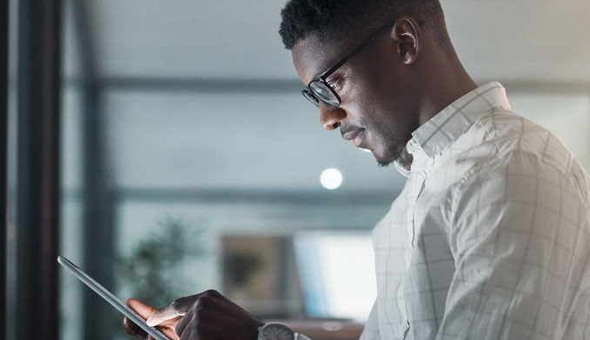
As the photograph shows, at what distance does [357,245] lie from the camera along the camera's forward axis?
319 centimetres

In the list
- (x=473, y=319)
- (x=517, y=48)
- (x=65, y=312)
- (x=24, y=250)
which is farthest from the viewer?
(x=517, y=48)

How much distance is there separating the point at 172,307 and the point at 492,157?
1.68 ft

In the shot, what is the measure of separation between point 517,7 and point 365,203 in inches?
44.3

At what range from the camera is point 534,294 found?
2.86 ft

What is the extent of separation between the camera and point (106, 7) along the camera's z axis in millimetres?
3271

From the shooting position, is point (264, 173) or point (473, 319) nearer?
point (473, 319)

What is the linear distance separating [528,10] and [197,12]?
4.90 ft

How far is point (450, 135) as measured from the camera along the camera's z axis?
115cm

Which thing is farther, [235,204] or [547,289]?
[235,204]

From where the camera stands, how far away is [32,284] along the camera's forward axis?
8.17 feet

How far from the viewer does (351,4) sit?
3.96 feet

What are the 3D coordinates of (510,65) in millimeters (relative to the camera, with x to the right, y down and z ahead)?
(975, -475, 3526)

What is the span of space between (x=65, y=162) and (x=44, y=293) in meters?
0.59

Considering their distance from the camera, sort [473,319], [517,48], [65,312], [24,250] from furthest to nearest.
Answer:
1. [517,48]
2. [65,312]
3. [24,250]
4. [473,319]

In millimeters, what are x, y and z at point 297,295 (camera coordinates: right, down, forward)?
(8, 563, 3263)

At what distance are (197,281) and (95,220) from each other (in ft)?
1.78

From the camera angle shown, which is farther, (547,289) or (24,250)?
(24,250)

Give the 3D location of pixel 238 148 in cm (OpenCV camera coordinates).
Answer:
(-26, -10, 336)

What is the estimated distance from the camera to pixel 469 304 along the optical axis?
2.84 feet

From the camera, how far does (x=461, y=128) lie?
114 centimetres

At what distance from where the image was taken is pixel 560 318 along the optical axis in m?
0.90

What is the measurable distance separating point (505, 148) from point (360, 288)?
6.87 ft
